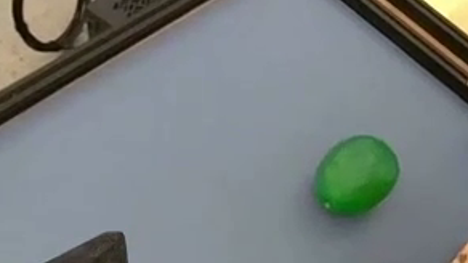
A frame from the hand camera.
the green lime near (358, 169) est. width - 8 centimeters
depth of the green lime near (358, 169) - 47 centimeters
